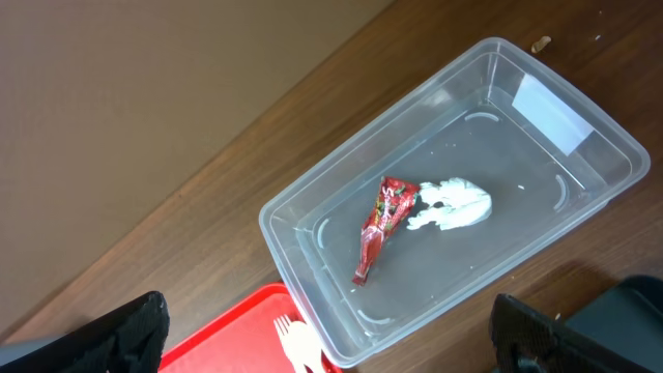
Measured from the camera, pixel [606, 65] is 38 centimetres away.
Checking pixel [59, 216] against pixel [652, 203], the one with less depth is pixel [652, 203].
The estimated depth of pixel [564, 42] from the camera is 41 centimetres.
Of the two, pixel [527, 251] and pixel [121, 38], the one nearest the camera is pixel [527, 251].
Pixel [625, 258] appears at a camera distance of 33 centimetres.
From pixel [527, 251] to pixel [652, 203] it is 17 centimetres.
